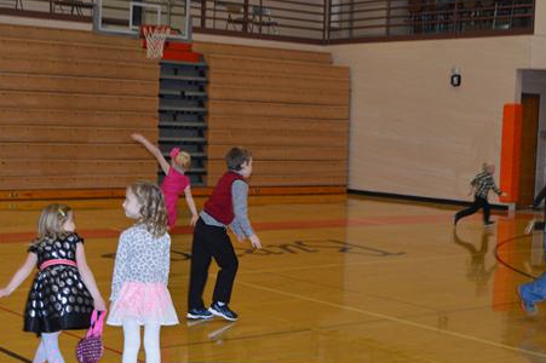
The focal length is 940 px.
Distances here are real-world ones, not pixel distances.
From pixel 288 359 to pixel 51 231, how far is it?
241 cm

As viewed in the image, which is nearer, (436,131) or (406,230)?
(406,230)

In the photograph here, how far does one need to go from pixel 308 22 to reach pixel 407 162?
6318 millimetres

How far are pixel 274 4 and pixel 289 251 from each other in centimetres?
1639

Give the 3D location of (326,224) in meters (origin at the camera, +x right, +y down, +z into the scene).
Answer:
(1.03, 0.83, 18.13)

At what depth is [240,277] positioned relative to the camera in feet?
37.7

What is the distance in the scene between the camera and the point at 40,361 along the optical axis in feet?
20.4

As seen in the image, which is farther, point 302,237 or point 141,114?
point 141,114

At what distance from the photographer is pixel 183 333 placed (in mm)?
8285

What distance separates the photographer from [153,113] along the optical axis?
23.3 m

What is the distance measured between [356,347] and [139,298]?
8.42 ft

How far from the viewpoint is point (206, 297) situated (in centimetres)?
1029

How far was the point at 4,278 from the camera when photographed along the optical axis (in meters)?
10.9

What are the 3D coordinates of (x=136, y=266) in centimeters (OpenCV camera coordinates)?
(-87, 55, 595)

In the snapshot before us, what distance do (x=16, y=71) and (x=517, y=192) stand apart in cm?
1256

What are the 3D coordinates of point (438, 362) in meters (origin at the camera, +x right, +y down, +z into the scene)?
(1.33, 1.45, 7.51)

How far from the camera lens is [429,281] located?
11744 mm

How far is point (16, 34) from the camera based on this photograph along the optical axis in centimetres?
2133

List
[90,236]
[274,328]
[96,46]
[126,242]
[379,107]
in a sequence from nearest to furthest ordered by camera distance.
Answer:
[126,242] → [274,328] → [90,236] → [96,46] → [379,107]

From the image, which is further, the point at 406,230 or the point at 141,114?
the point at 141,114

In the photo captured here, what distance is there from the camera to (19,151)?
21222mm

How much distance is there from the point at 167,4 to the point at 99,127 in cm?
342

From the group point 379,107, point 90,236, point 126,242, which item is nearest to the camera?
point 126,242
